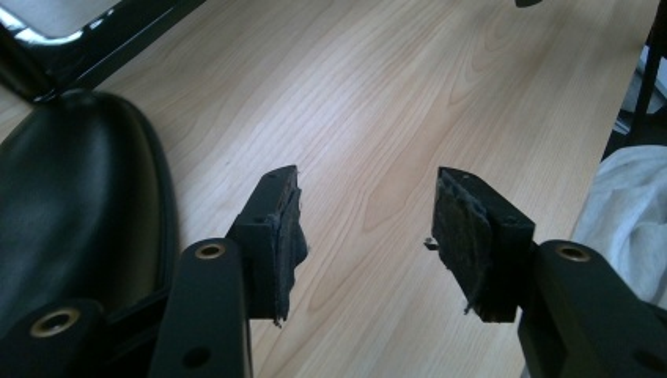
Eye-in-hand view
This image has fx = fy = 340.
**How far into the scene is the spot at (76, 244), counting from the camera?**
146 mm.

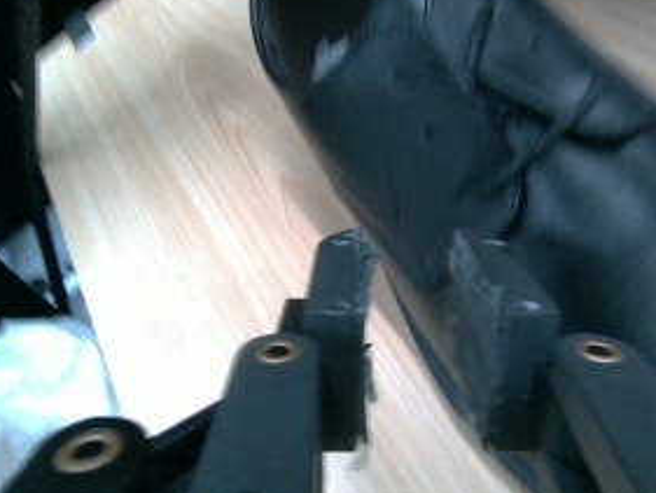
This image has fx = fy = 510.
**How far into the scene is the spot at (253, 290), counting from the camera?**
244 mm.

